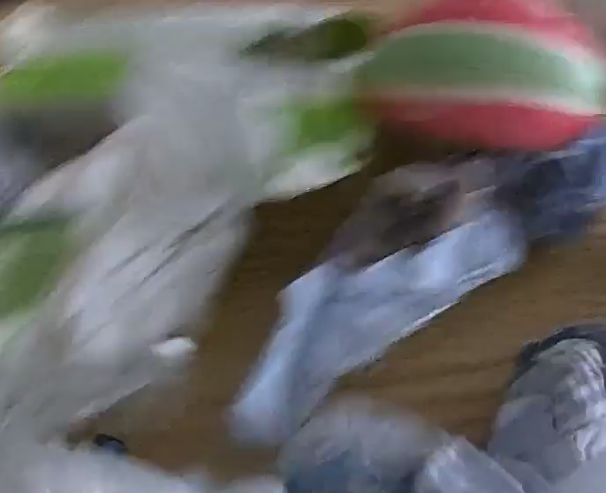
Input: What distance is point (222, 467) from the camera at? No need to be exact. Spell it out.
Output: five inches
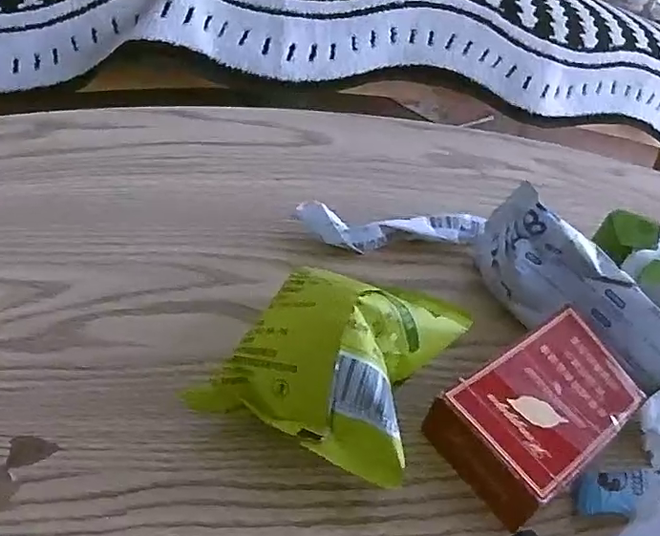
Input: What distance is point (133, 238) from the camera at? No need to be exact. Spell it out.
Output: eleven inches
